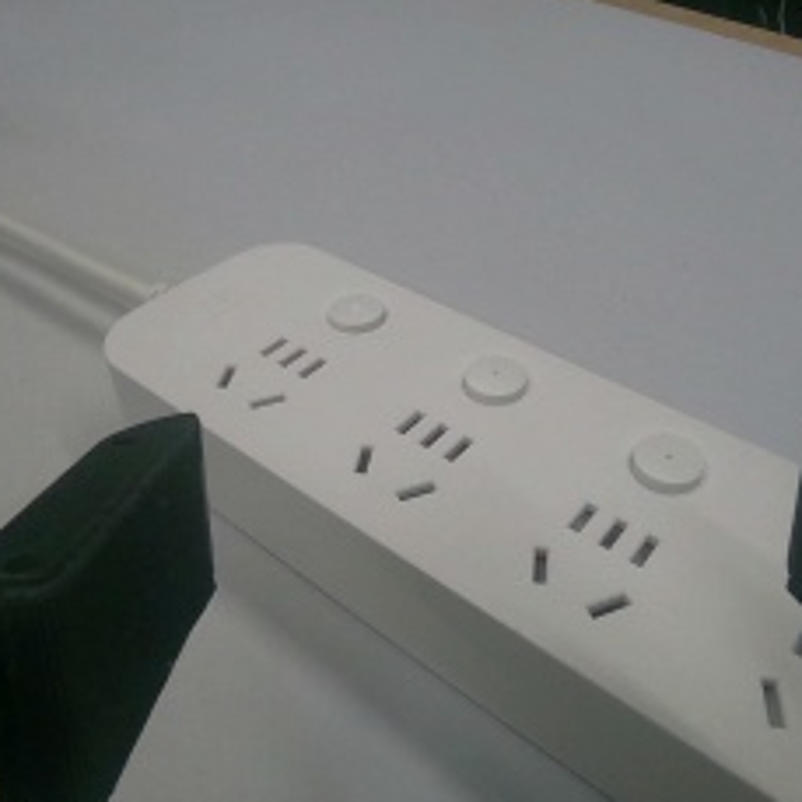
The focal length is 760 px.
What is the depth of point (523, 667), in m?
0.128
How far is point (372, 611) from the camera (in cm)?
15.4
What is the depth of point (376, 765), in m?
0.139
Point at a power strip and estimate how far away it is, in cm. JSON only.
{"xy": [534, 520], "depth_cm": 14.0}
